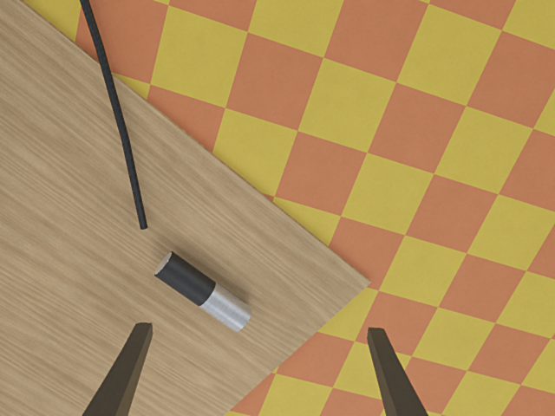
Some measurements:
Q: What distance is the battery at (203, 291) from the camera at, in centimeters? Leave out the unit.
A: 26
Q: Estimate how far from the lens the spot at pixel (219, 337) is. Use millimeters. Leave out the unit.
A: 285
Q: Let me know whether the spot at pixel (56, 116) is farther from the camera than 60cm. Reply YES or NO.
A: NO.
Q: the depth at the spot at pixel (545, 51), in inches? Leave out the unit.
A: 9
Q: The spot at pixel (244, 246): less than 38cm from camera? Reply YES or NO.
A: YES.
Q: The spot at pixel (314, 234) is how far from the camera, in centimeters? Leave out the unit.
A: 26
